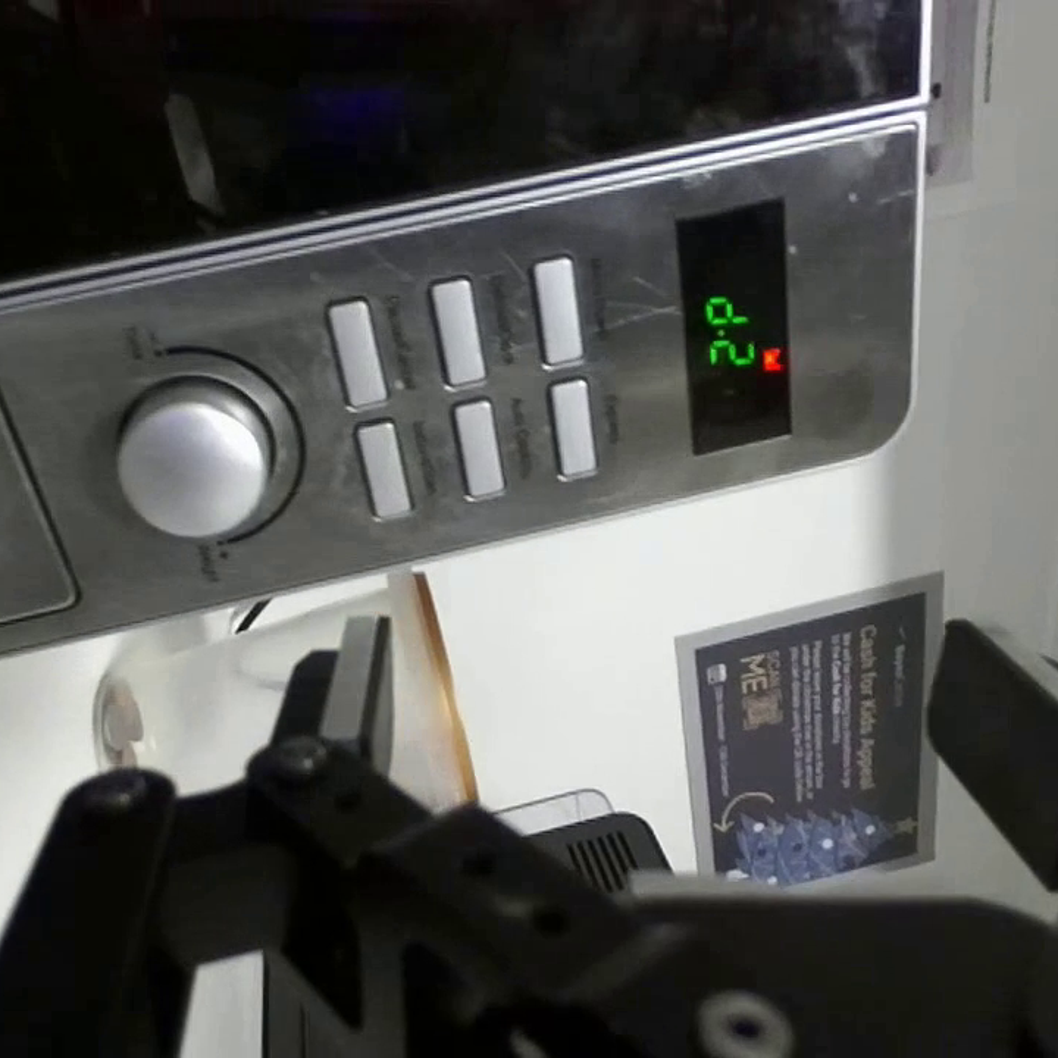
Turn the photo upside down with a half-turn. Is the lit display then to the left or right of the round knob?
left

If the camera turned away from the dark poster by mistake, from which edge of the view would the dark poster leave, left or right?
right

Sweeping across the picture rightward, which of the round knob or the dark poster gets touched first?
the round knob

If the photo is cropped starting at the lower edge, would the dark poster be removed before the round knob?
yes

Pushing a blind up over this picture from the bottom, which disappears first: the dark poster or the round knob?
the dark poster

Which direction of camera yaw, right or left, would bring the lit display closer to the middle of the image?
right

